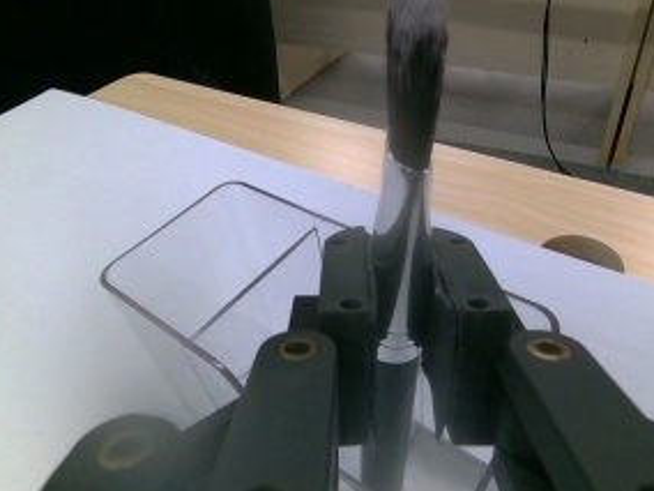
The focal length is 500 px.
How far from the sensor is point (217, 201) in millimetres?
188

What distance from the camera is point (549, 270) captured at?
267mm

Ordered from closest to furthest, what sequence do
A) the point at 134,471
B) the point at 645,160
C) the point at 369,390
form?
1. the point at 134,471
2. the point at 369,390
3. the point at 645,160

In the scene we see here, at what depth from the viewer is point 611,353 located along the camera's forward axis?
225 millimetres

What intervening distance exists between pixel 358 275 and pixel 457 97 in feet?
5.39

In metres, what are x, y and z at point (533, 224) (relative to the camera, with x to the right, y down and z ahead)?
(0.137, -0.014, 0.325)

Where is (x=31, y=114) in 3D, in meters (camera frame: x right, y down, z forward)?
(-0.294, -0.131, 0.509)

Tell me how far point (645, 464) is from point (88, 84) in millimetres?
1059

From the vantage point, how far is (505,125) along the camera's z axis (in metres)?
1.51

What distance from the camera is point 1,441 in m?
0.24

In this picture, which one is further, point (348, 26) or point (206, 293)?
point (348, 26)

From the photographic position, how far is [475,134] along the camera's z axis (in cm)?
155.6

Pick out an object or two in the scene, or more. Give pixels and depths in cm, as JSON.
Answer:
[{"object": "makeup brush", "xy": [406, 160], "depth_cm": 7.9}, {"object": "organizer", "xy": [210, 275], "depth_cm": 19.2}]

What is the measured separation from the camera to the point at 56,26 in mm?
859

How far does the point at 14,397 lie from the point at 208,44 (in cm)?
103.9

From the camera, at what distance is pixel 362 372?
0.08m

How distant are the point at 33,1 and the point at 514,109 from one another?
1241mm

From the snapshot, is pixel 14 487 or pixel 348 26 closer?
pixel 14 487
